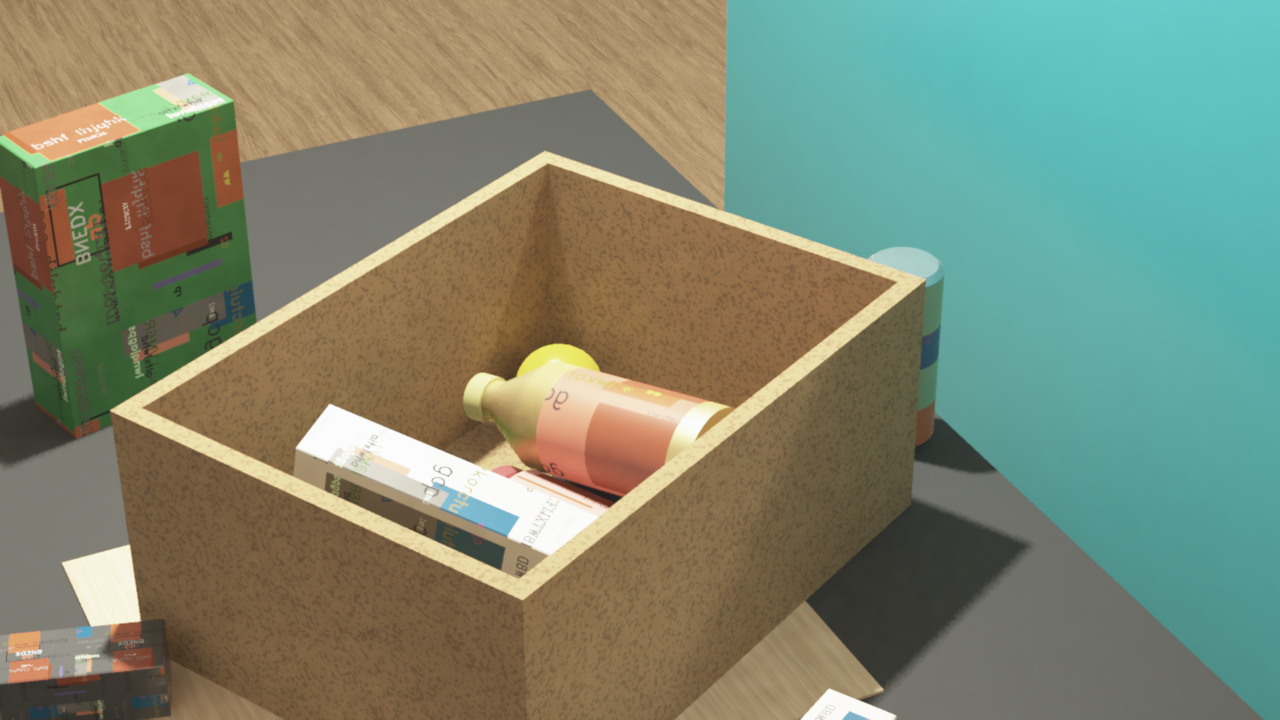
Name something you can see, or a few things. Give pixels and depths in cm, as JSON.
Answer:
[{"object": "box", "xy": [126, 244], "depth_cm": 161.3}]

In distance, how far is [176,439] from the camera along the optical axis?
1341 millimetres

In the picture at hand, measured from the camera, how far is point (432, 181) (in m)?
1.973

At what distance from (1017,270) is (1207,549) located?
26.8 cm

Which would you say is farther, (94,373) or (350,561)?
(94,373)

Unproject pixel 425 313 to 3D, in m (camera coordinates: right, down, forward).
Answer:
(-0.140, -0.030, 1.565)

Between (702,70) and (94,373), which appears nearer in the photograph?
(94,373)

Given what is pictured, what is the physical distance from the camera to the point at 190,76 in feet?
5.430

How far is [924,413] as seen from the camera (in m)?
1.620

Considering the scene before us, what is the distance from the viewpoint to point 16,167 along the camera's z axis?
156.3 cm

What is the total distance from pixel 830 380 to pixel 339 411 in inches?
11.40

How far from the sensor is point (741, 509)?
4.534ft

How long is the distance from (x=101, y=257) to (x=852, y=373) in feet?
1.698

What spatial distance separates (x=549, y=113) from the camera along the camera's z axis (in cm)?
208.0

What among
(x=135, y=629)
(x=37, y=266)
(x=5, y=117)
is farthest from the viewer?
(x=5, y=117)

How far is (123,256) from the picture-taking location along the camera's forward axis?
1615mm

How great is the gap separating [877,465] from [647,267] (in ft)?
0.708

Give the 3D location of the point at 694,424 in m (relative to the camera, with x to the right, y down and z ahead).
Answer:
(0.032, 0.037, 1.393)
